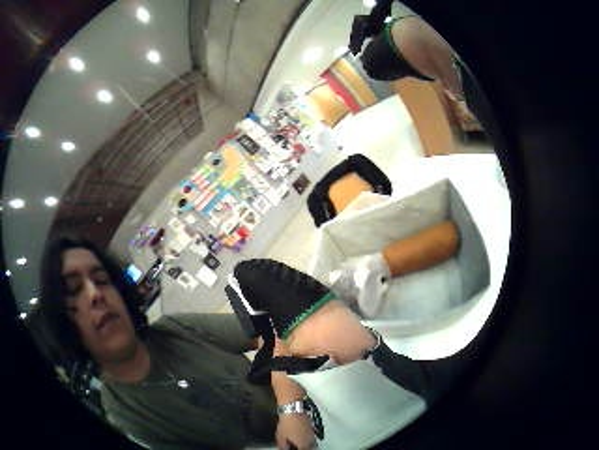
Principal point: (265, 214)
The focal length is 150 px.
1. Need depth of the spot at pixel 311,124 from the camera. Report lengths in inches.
Depth: 109.6 inches.
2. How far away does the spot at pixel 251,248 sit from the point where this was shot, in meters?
2.299 meters or so.
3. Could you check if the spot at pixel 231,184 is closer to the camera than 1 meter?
nope
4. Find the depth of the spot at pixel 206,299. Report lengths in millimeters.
About 2002 millimeters from the camera.
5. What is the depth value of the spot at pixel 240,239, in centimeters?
Close to 222.2 centimeters.
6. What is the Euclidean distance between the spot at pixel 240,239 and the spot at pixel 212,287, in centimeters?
It's about 90.5 centimeters.
